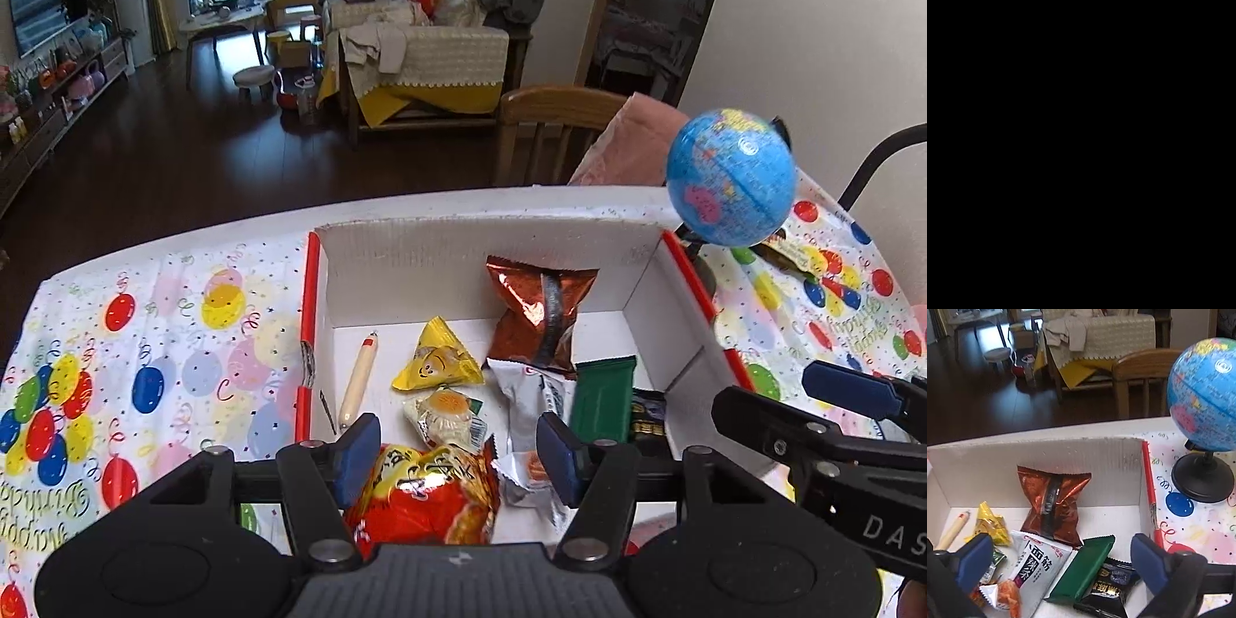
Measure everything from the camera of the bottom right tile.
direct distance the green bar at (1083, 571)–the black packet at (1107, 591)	3.6 centimeters
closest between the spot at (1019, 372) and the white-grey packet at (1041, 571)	the white-grey packet at (1041, 571)
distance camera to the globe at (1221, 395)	28.5 centimeters
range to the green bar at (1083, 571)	30.3 centimeters
